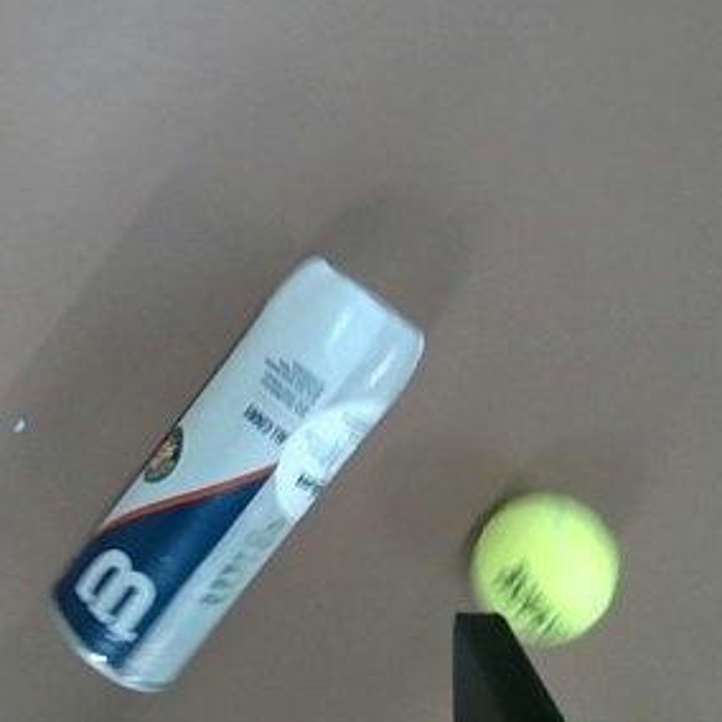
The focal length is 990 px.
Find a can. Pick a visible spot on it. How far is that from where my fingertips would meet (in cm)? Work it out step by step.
Where the fingertips would meet: at (164, 631), depth: about 16.4 cm
Can: at (329, 357), depth: about 43.9 cm
Forward = object depth - fingertip depth = 43.9 - 16.4 = 27.5 cm
Right of the fingertips: about 5.5 cm
Down from the fingertips: about -2.2 cm
Total distance = sqrt(forward^2 + right^2 + down^2) = sqrt(27.5^2 + 5.5^2 + (-2.2)^2) = 28.1 cm
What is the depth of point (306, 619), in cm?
53.7
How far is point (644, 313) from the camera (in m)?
0.52
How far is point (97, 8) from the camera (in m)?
0.47
